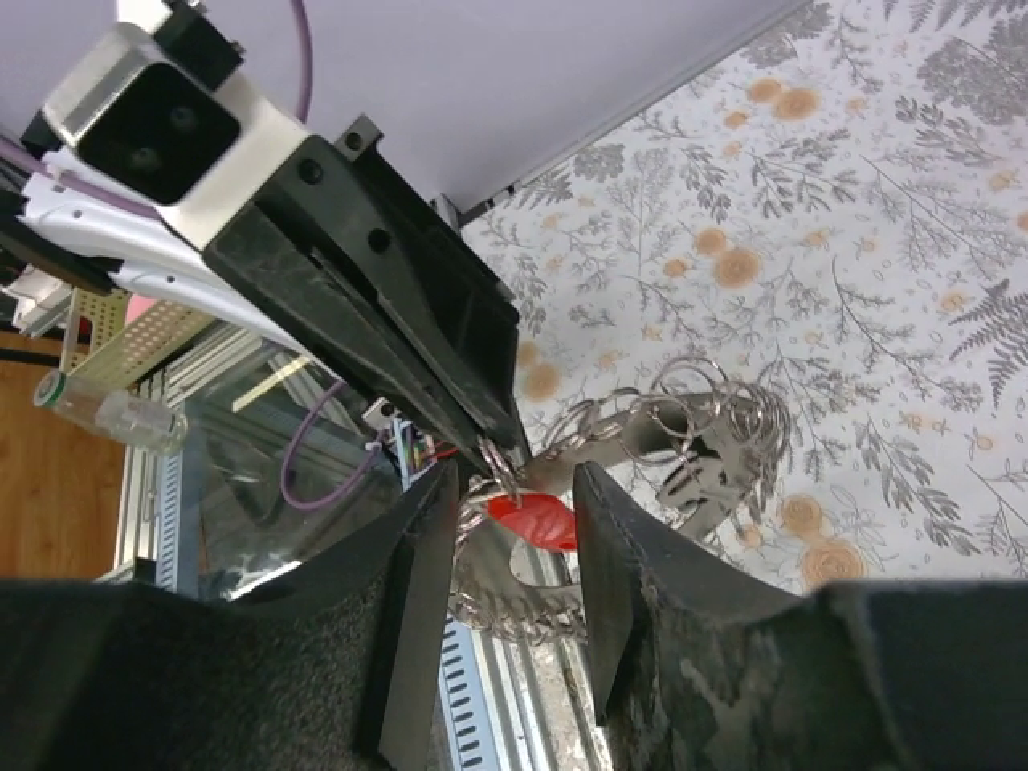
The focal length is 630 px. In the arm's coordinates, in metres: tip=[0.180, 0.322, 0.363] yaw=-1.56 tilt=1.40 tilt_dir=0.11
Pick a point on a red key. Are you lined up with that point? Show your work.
Red key: pixel (540, 521)
Going straight down, the gripper lands at: (772, 641)
Error right in the image ≈ -0.013 m
Error up in the image ≈ 0.000 m
Image right, in the arm's axes = (cos(yaw), sin(yaw)) = (cos(-1.56), sin(-1.56)) = (0.011, -1.000)
Image up, in the arm's axes = (-sin(yaw), cos(yaw)) = (1.000, 0.011)
Move = error right × image right + error up × image up = -0.013 × (0.011, -1.000) + 0.000 × (1.000, 0.011) = (0.000, 0.013) m
Target = tip + move = (0.180, 0.322) + (0.000, 0.013) = (0.180, 0.335) m
Length of the move = √(0.000² + 0.013²) = 0.013 m
Lined up (within 0.02 m)? 0.013 < 0.02, so yes
